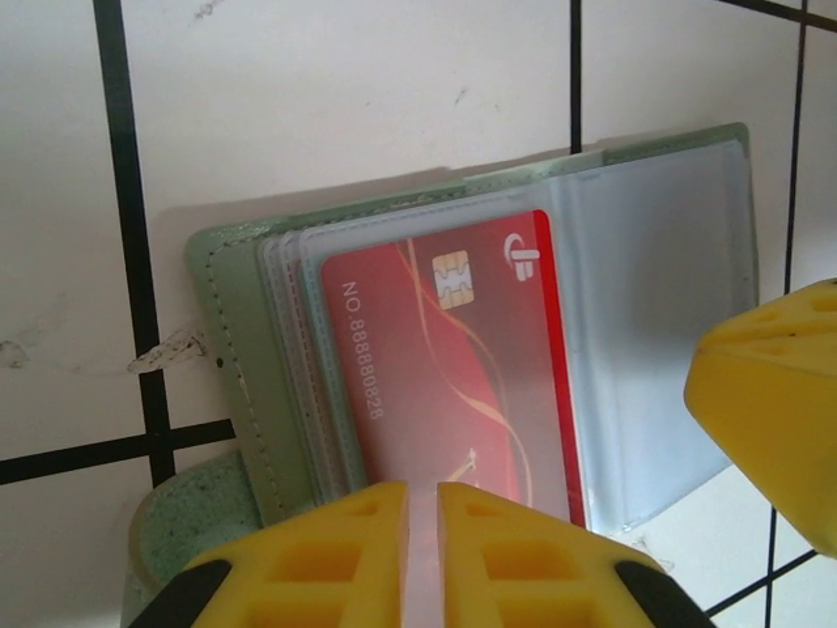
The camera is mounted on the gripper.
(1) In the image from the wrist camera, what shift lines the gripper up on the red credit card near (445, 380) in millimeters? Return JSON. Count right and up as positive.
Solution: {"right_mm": 4, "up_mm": 13}
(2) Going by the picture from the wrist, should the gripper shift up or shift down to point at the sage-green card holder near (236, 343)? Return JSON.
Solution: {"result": "up"}
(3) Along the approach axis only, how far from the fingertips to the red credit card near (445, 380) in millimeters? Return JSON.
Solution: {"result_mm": 21}
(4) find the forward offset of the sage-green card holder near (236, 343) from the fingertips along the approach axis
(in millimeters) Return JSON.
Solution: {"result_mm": 14}
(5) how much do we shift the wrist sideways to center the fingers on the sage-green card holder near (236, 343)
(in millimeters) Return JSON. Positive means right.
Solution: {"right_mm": -34}
